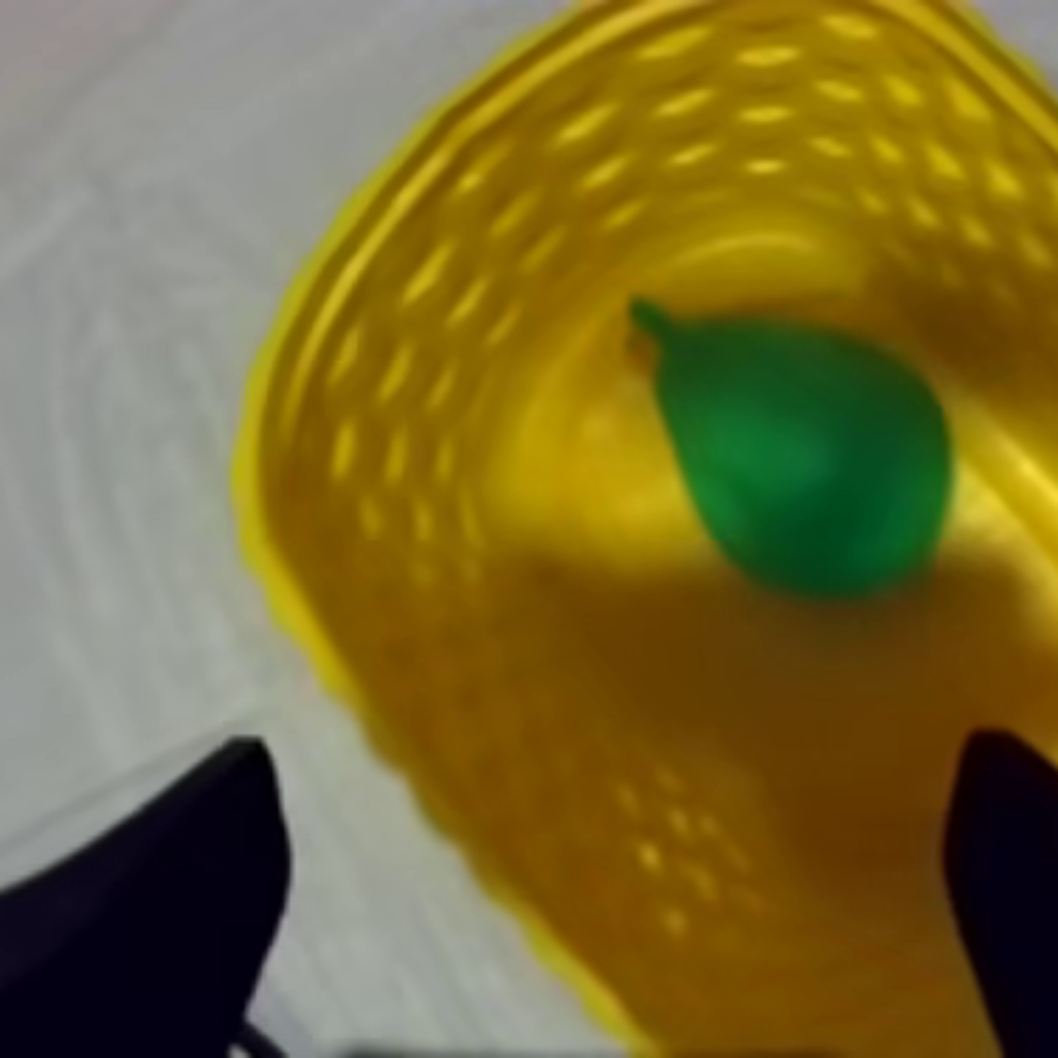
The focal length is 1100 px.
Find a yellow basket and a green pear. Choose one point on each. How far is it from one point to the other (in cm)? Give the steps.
Yellow basket: pixel (415, 367), depth ≈ 25.8 cm
Green pear: pixel (808, 448), depth ≈ 26.4 cm
Gap in the image plane ≈ 9.7 cm
Depth gap = 26.4 - 25.8 = 0.6 cm
Straight-line distance = √(gap in the image plane² + depth gap²) = √(9.7² + 0.6²) = 9.7 cm
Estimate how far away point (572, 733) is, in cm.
26.3
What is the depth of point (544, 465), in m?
0.308
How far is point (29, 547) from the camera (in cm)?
34.5
